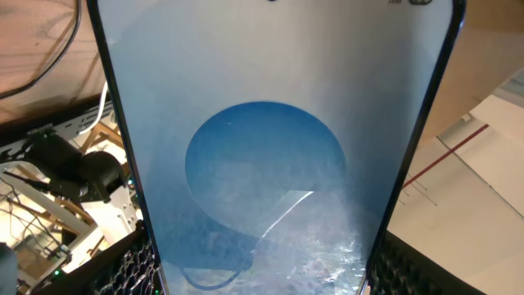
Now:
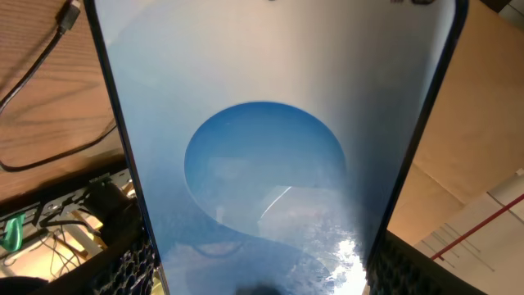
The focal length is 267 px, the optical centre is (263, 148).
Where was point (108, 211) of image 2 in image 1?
[55, 165]
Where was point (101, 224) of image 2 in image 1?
[48, 180]
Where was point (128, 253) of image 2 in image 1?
on the gripper
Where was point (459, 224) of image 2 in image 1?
[412, 167]
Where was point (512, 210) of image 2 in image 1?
[456, 152]
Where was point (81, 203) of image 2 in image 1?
[21, 158]
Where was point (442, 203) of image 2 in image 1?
hidden
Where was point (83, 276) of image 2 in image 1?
on the gripper
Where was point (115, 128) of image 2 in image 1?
[51, 70]
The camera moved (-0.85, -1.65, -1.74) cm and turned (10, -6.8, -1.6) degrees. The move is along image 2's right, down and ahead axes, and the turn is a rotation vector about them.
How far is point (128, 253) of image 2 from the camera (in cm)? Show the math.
Same point in image 1: it moves with the camera, so can't triangulate
Estimated depth ~ 7.9 cm
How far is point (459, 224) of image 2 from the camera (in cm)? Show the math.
Same point in image 1: (412, 167)
Lens distortion: small
Without the rotation = (412, 167) rotated by (-10, 6.8, 1.6) degrees = (461, 224)
Parallax in x = 461 - 459 = 2 px, too small to triangulate
Estimated depth ~ 285.1 cm
